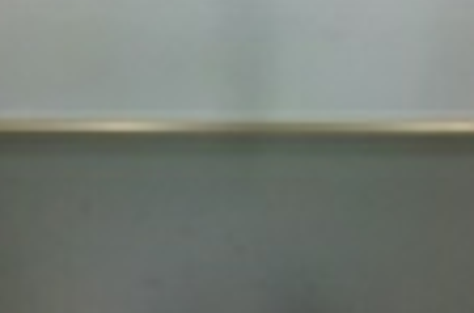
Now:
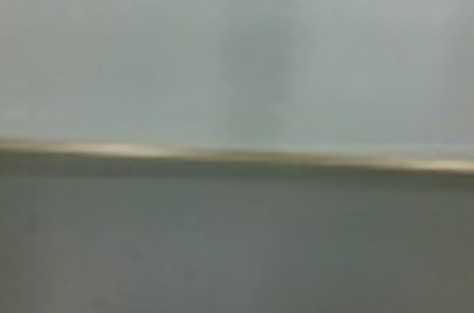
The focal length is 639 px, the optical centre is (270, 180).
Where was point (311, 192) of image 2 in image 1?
[353, 162]
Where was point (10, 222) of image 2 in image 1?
[65, 204]
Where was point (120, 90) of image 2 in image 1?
[171, 70]
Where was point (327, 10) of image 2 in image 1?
out of view
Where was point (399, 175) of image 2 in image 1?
[439, 140]
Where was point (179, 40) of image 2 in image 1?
[227, 18]
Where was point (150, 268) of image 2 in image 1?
[199, 244]
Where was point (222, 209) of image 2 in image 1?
[268, 182]
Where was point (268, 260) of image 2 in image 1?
[313, 230]
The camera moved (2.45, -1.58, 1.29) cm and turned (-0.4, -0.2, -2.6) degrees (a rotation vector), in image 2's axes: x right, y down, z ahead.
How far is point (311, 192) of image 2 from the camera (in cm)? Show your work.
In image 1: (353, 162)
Lens distortion: small
Without the rotation = (353, 162) rotated by (0.4, 0.2, 2.6) degrees = (356, 161)
Parallax in x = 356 - 311 = 45 px
Pixels from centre = 356 - 270 = 86 px
Depth = (focal length * move right - pixels from centre * move ahead) / parallax = (639 * 2.45 - 86 * 1.29) / 45 = (1565.55 - 110.94) / 45 = 1454.61 / 45 = 32.3 cm
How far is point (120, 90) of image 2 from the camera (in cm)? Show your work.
In image 1: (171, 70)
Lens distortion: small
Without the rotation = (171, 70) rotated by (0.4, 0.2, 2.6) degrees = (178, 61)
Parallax in x = 178 - 120 = 58 px
Pixels from centre = 178 - 270 = -92 px
Depth = (focal length * move right - pixels from centre * move ahead) / parallax = (639 * 2.45 - (-92) * 1.29) / 58 = (1565.55 - (-118.68)) / 58 = 1684.23 / 58 = 29.0 cm
